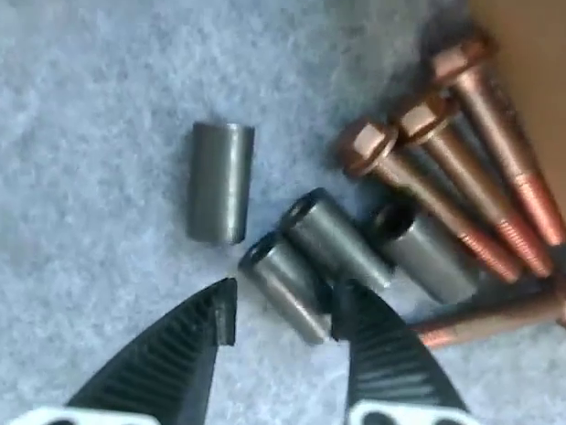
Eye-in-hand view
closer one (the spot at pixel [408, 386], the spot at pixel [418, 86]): the spot at pixel [408, 386]
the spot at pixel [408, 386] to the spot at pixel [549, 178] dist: 0.08m
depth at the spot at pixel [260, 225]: 0.12m
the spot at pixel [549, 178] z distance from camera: 0.12m
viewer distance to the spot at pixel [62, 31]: 0.10m
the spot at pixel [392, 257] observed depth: 0.12m
